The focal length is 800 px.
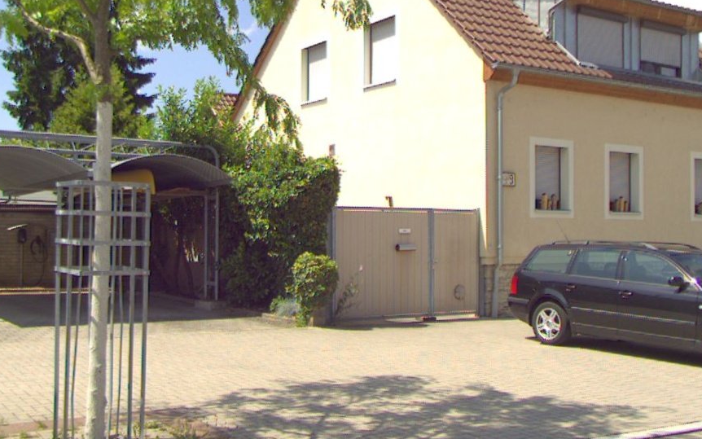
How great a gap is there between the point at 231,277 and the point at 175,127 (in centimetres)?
300

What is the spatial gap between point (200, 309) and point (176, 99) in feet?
13.3

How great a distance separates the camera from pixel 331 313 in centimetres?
1397

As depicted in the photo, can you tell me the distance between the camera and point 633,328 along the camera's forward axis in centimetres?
1105

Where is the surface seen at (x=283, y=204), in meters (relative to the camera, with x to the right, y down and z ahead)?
(-1.17, -0.24, 13.72)

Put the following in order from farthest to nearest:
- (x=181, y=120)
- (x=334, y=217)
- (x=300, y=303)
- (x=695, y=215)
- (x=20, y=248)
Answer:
(x=695, y=215)
(x=20, y=248)
(x=181, y=120)
(x=334, y=217)
(x=300, y=303)

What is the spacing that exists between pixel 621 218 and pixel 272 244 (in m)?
8.48

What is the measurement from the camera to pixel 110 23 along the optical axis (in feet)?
18.0

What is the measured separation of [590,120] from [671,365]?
9.02 m

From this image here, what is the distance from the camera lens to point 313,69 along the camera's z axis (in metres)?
21.1

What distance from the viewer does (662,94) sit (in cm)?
1949

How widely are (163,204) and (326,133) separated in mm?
4855

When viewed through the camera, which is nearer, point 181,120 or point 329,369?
point 329,369

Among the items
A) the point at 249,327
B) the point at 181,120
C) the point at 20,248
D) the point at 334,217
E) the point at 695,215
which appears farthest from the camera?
the point at 695,215

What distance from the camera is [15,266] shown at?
60.6ft

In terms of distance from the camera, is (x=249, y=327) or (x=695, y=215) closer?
(x=249, y=327)

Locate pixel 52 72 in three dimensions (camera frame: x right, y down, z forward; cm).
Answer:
(-1656, -787, 4296)

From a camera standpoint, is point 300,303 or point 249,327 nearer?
point 249,327

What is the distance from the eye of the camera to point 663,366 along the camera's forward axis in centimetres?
1000

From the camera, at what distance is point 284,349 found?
10178mm

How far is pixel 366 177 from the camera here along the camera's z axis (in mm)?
19048

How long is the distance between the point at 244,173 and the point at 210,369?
6.22 metres

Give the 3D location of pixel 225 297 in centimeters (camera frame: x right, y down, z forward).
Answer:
(-243, 145, 1527)
